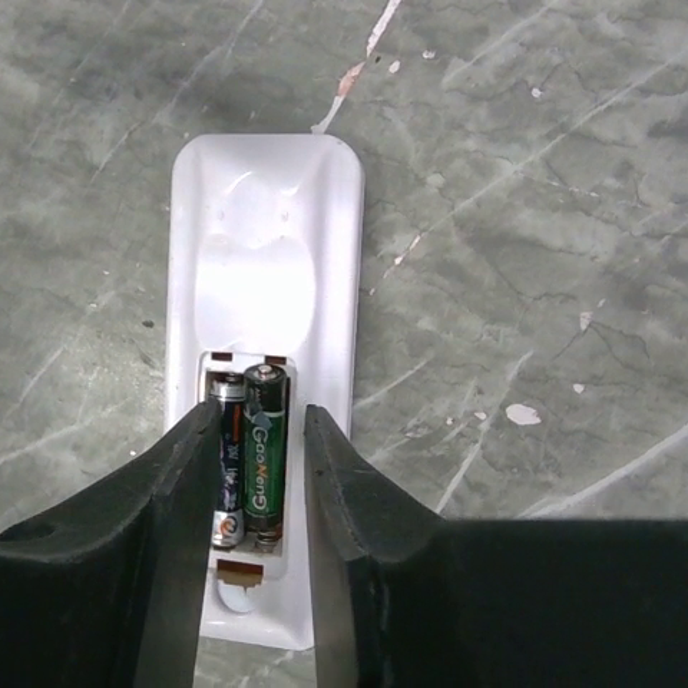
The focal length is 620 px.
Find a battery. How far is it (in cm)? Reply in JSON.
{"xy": [265, 407], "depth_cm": 14.8}
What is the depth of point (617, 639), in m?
0.030
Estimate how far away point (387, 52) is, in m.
0.162
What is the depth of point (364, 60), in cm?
16.3
